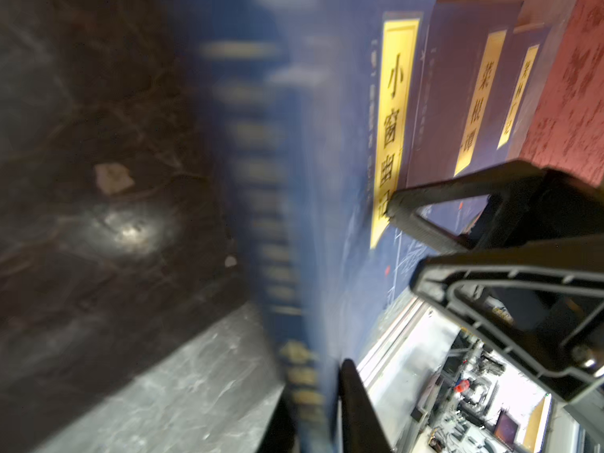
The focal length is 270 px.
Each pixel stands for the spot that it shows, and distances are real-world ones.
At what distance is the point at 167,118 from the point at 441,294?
104mm

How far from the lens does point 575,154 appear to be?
49.7 centimetres

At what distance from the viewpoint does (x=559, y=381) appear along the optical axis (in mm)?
98

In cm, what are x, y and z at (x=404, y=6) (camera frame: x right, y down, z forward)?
(3.7, -7.3, 9.2)

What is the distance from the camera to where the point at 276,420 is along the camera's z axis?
0.228 feet

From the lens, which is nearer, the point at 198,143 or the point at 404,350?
the point at 198,143

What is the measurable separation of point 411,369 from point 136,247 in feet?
1.562

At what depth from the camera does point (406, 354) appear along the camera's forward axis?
36.9cm

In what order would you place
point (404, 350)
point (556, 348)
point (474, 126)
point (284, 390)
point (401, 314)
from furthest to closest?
point (404, 350)
point (401, 314)
point (474, 126)
point (556, 348)
point (284, 390)

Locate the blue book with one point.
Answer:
(270, 192)

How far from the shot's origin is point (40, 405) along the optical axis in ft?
0.243

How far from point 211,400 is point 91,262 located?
3.12 inches

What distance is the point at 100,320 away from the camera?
0.250ft

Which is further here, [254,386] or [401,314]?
[401,314]

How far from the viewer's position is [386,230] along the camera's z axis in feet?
0.502

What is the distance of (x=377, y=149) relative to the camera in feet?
0.363

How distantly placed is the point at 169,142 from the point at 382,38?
0.240ft

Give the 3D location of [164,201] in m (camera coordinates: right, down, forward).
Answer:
(-0.037, -0.006, 0.076)
